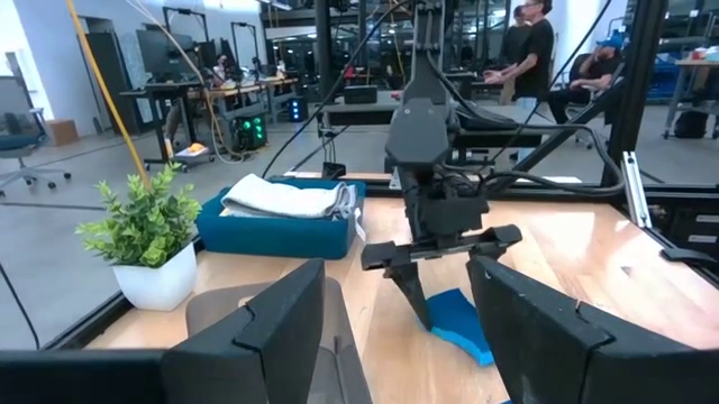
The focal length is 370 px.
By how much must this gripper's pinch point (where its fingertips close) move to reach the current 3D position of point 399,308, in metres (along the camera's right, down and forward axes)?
(0.035, 0.104, 0.330)

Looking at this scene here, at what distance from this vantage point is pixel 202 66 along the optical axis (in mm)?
4080

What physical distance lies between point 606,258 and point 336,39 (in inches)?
42.76

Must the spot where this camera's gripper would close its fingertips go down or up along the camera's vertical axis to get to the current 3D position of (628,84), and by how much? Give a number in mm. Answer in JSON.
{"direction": "up", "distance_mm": 238}

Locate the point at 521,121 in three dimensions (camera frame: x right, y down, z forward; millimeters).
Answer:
(495, -262, 1125)

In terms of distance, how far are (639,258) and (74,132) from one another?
661.3 cm

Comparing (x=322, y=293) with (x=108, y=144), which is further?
(x=108, y=144)

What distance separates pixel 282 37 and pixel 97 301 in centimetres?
405.8

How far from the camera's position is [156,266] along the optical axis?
1.357 feet

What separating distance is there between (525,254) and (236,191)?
18.14 inches

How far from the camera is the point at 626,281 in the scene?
0.474 meters

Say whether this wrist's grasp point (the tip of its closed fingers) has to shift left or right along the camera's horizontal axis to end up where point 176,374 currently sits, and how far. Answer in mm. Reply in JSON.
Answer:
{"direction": "left", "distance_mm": 29}

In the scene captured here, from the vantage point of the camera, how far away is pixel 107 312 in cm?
42.9

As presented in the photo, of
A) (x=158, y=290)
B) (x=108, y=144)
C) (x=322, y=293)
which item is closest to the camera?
(x=322, y=293)

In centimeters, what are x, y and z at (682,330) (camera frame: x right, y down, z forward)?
(34.2, 13.3, 38.5)

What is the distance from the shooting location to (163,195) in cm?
42.5

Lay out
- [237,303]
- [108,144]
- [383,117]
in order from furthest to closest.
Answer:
[108,144], [383,117], [237,303]

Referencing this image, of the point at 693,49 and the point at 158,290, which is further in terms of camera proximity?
the point at 693,49

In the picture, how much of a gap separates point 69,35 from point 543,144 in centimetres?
652.1

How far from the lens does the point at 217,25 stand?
4.691 m

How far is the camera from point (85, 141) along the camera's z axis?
210.88 inches

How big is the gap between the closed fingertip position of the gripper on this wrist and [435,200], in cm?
27.2

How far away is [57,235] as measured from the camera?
8.906 ft

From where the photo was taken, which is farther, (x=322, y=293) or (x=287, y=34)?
(x=287, y=34)

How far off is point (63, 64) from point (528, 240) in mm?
6483

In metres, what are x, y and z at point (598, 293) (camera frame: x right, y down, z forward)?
(0.295, 0.109, 0.451)

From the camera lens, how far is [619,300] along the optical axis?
0.437 meters
